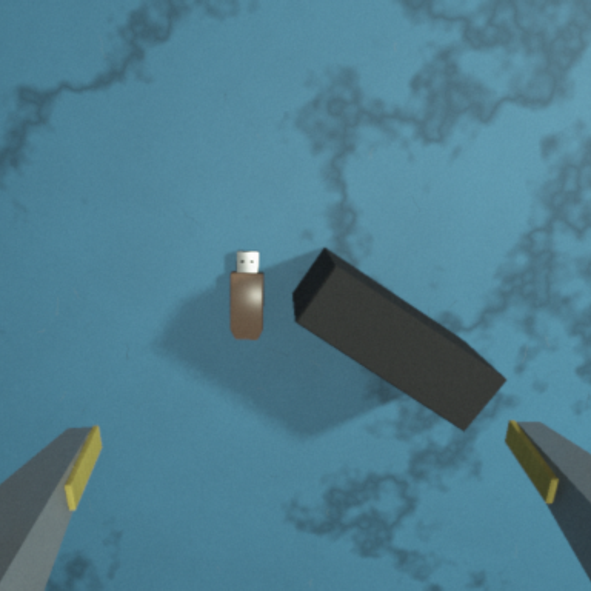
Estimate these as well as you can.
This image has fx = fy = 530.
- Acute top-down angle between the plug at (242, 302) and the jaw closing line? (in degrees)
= 88
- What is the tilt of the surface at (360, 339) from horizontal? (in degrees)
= 0
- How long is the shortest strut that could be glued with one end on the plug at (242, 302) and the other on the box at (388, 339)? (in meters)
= 0.016
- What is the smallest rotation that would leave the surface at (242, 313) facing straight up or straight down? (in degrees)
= 0
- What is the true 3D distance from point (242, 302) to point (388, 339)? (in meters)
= 0.089
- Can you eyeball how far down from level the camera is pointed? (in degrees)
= 77
